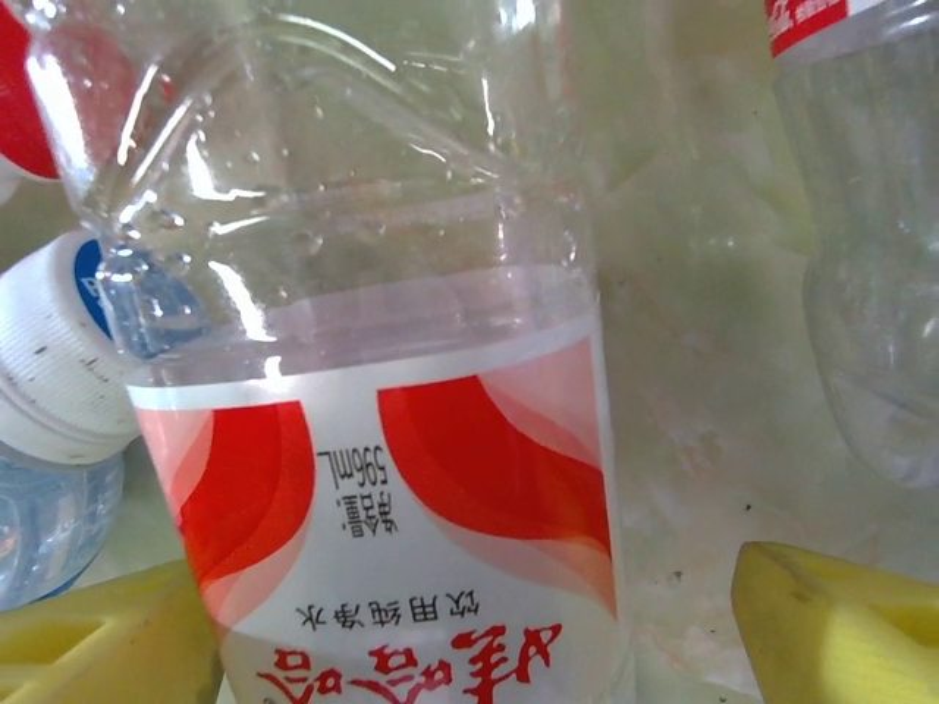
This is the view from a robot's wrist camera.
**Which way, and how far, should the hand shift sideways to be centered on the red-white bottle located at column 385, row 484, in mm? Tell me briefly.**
Something like 11 mm to the left.

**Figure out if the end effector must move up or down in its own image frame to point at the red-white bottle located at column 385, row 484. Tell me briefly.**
Up, as the camera sees it.

